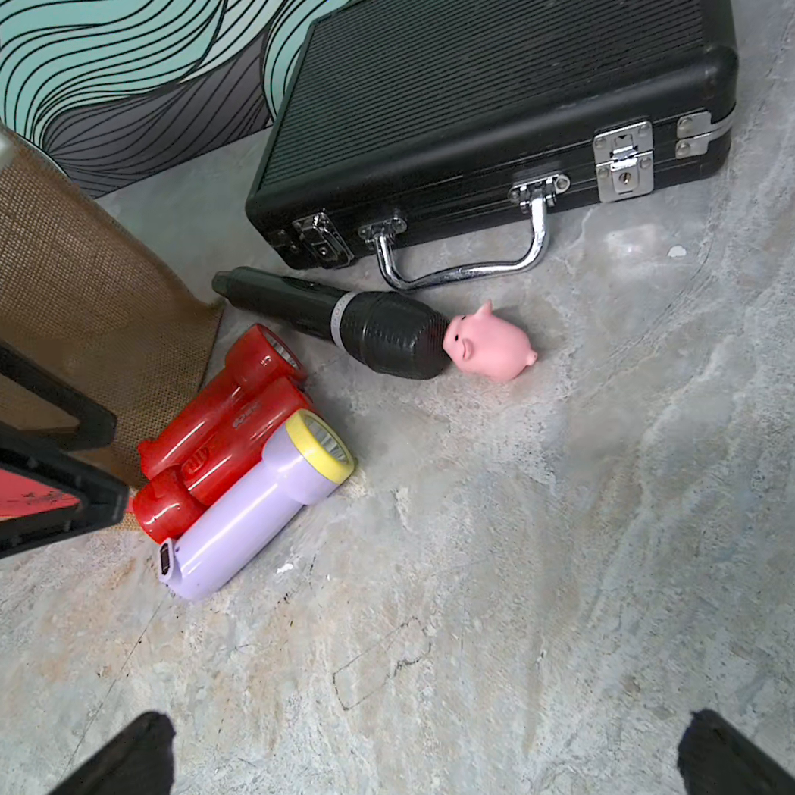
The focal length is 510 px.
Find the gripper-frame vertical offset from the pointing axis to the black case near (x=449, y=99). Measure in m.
0.13 m up
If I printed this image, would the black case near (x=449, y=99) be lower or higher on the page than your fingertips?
higher
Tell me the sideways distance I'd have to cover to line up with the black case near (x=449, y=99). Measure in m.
0.02 m to the right
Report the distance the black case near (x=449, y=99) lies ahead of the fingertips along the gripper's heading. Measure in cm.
about 30 cm
